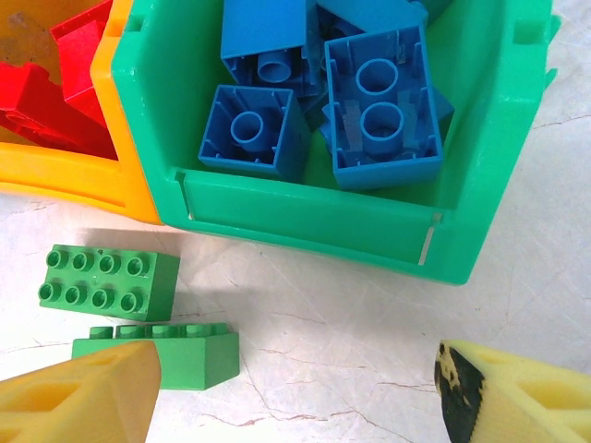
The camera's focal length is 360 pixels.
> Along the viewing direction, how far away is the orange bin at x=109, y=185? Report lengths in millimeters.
About 155mm.
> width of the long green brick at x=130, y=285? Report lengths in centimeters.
About 3.1cm.
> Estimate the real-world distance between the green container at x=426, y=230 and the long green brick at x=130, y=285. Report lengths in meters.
About 0.131m.
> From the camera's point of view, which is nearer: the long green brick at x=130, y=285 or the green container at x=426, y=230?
The green container.
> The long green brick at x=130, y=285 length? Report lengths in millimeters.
About 65mm.
